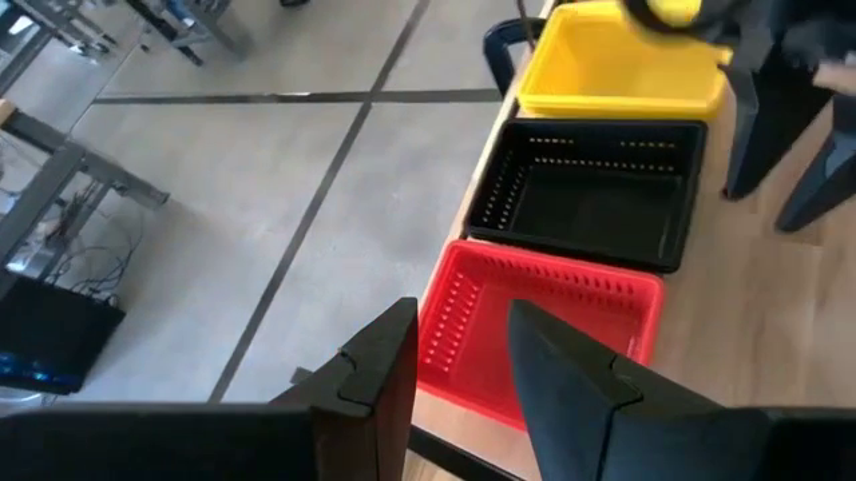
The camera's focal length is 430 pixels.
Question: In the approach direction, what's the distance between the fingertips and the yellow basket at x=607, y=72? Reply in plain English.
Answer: 372 mm or so.

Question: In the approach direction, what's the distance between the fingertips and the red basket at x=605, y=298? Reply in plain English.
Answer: 197 mm or so.

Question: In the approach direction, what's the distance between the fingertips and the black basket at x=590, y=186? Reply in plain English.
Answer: 321 mm or so.

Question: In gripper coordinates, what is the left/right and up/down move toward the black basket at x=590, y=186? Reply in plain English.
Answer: To center the black basket at x=590, y=186 on the tool axis, the gripper moves 144 mm right and 35 mm down.

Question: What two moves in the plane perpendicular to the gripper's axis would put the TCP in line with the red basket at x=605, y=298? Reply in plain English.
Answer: To center the red basket at x=605, y=298 on the tool axis, the gripper moves 121 mm right and 95 mm down.

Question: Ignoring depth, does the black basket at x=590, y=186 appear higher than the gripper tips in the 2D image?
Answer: Yes.

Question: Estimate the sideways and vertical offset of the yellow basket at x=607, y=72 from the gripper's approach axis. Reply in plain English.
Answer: It's 167 mm right and 70 mm up in the gripper's frame.

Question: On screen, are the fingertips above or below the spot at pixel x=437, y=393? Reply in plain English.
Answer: The fingertips appear above the spot at pixel x=437, y=393 in the picture.

